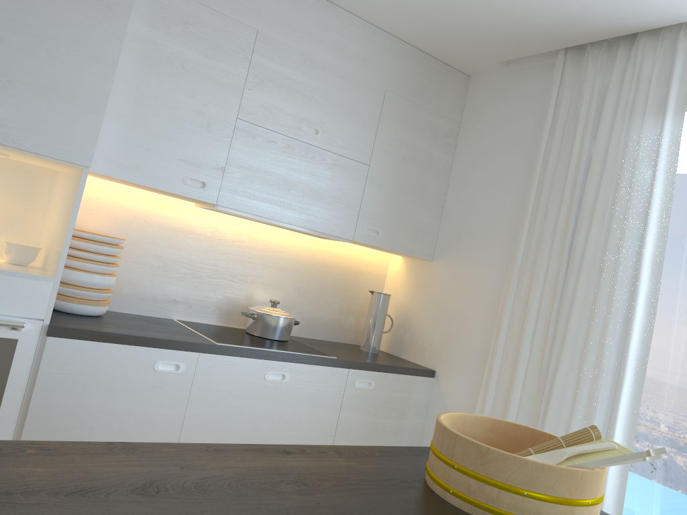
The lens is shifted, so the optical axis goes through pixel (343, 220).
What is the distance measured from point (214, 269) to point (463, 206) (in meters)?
1.45

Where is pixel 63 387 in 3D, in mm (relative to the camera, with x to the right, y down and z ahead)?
(-1045, 624, 2215)

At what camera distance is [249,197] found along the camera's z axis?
111 inches

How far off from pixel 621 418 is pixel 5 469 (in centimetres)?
221

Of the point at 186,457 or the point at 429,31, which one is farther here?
the point at 429,31

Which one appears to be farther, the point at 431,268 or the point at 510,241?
the point at 431,268

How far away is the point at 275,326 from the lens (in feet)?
10.0

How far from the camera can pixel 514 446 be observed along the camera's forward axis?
151 cm

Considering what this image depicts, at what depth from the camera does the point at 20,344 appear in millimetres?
2144

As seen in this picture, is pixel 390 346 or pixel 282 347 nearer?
pixel 282 347

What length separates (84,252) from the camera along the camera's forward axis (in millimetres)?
2528

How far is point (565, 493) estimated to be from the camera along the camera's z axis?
116 cm

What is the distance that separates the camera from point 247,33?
2781mm

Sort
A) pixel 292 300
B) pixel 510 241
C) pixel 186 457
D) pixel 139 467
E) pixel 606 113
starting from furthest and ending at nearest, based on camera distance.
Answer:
pixel 292 300 → pixel 510 241 → pixel 606 113 → pixel 186 457 → pixel 139 467

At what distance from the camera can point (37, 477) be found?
93cm

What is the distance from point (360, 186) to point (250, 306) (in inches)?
35.5

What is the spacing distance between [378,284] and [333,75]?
55.0 inches

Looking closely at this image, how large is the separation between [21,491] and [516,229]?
8.59 feet

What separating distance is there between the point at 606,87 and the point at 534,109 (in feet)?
1.39

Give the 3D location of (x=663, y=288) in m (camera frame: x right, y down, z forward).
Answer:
(1.35, 0.29, 2.51)

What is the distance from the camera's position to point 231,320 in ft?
10.6

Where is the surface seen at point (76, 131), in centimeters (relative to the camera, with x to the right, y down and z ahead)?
(-99, -33, 220)

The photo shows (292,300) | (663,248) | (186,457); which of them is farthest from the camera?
(292,300)
